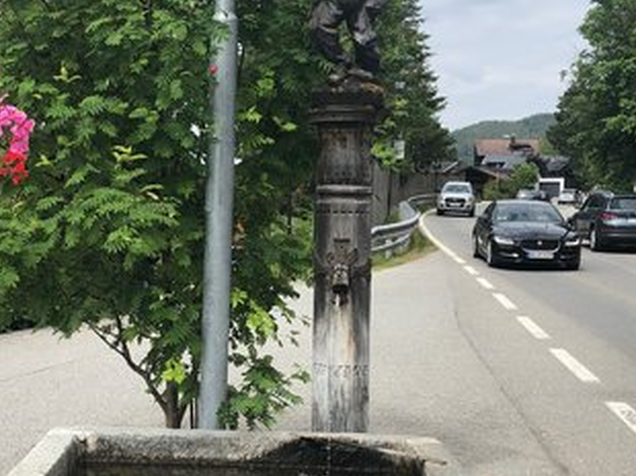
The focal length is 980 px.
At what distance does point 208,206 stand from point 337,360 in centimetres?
115

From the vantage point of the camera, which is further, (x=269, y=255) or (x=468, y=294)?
(x=468, y=294)

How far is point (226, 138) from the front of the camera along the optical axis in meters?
5.21

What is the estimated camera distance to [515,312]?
14784 millimetres

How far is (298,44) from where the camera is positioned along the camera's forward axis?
5.63m

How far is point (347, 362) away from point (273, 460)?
0.89 metres

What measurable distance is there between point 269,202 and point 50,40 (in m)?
1.61

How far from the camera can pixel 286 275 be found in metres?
5.80

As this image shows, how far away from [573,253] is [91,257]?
18584 mm

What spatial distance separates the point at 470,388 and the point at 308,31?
14.7 feet

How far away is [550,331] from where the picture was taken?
1286cm

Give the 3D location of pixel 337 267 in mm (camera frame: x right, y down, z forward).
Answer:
(105, 167, 5522)

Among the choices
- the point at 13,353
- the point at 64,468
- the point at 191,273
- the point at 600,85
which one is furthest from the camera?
the point at 600,85

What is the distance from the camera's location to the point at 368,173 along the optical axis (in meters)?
5.59

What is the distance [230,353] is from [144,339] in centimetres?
59

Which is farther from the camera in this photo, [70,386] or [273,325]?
[70,386]

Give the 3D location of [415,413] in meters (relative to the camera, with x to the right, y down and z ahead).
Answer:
(0.76, 1.38, 7.79)

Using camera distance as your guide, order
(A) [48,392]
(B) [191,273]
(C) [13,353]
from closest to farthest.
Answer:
(B) [191,273], (A) [48,392], (C) [13,353]

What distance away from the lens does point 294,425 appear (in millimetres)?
7340

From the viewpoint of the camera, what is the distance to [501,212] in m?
24.4

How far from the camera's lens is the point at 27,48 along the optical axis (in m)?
5.00

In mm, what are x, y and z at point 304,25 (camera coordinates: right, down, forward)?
(-81, -1212, 5642)

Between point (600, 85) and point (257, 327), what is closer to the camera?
point (257, 327)
